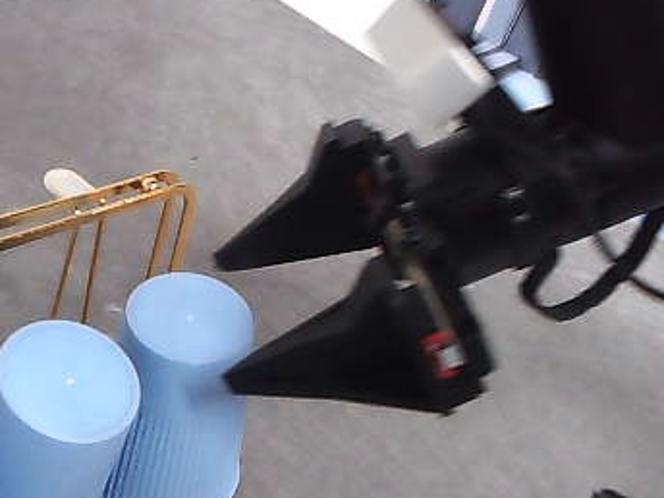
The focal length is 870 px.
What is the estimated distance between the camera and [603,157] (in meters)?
0.344

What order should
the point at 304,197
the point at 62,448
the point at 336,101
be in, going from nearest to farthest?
the point at 62,448 < the point at 304,197 < the point at 336,101

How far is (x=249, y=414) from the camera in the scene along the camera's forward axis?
55.2 centimetres

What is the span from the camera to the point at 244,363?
0.356 m

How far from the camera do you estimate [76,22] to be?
0.902 meters

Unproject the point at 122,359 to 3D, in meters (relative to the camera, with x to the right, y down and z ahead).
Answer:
(-0.083, 0.044, 0.341)

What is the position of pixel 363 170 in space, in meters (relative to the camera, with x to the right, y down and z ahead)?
(0.013, -0.033, 0.372)

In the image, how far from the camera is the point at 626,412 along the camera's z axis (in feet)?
2.263

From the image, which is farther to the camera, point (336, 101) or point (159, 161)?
point (336, 101)

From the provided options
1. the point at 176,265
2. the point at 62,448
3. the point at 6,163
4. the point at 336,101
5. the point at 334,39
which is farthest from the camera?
the point at 334,39

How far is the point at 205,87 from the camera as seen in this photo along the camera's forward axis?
0.881 m

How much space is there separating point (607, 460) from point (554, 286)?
20.3 cm

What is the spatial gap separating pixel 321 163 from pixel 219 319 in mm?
81

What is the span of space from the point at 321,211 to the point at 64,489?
16.1 cm

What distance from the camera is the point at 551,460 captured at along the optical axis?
0.614 meters

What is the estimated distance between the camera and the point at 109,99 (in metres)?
0.802

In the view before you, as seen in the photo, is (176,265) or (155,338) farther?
(176,265)

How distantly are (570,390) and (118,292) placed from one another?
1.152ft

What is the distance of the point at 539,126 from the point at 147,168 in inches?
17.71

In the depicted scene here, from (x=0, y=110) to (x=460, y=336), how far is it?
1.762ft

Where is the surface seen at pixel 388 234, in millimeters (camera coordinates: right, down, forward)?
(22, -6, 347)

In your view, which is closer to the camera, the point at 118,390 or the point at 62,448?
the point at 62,448

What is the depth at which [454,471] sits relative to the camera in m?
0.572
